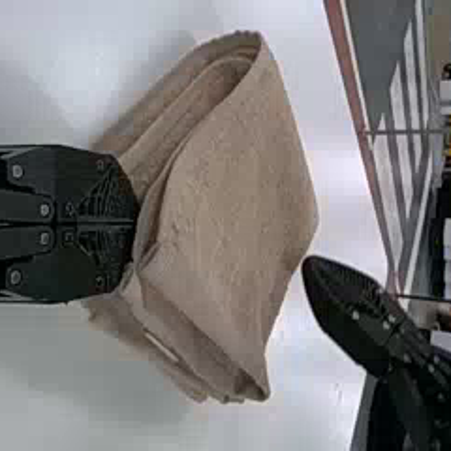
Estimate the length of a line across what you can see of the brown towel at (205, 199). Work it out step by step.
True span ≈ 22.0 cm
Opposite edges: (190, 394), (219, 40)
Span in the image = √((219 − 190)² + (394 − 40)²) = 355 px
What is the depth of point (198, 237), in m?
0.218
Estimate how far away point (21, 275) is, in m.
0.129
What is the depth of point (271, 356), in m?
0.412
